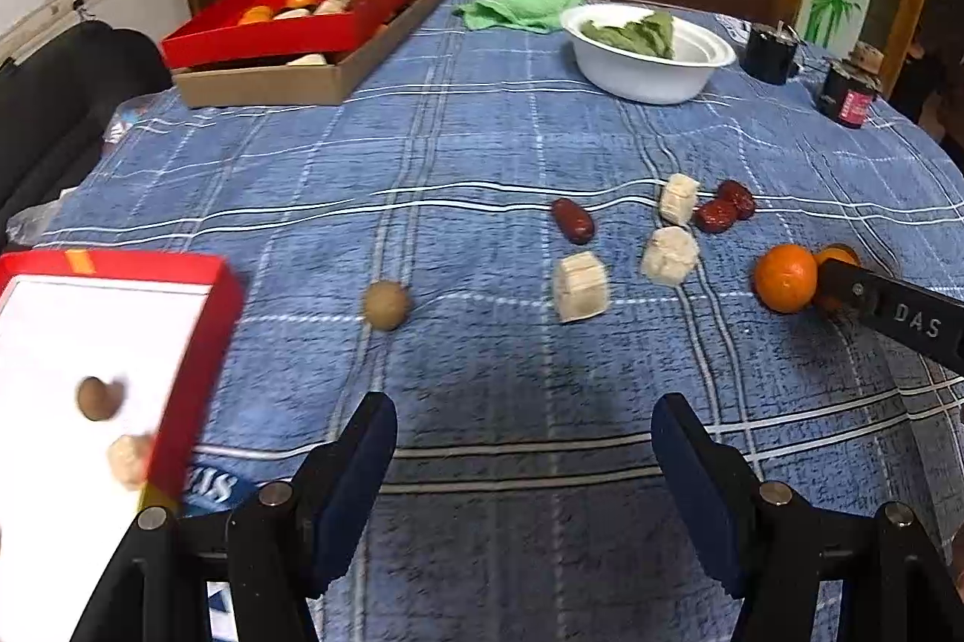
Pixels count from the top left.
Input: If the aim is to nudge the orange at (783,275) so it ends up nearer the brown round fruit at (387,302), should the gripper contact the orange at (783,275) on its left or right side from the camera's perspective?
Options: left | right
Output: right
Input: Horizontally in the camera view, the space between the brown round fruit at (387,302) and the orange at (783,275) lies on which side of the orange at (783,275), right or left?
Options: right | left
Output: left
Input: Poking the red tray at (209,37) so it moves toward the image's vertical centre line: right or left side?
Options: left | right
Output: left
Input: If the red tray at (209,37) slid sideways at a constant speed, which way, right or left, would get it out of the photo later?
Options: right | left
Output: right
